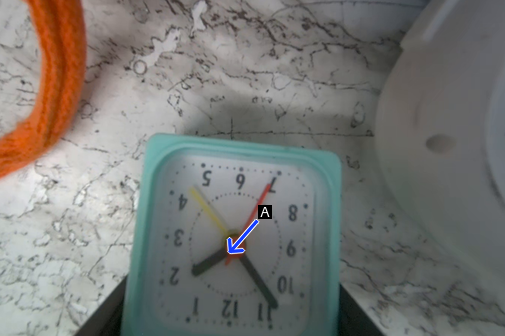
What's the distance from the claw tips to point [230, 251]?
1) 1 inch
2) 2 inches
1

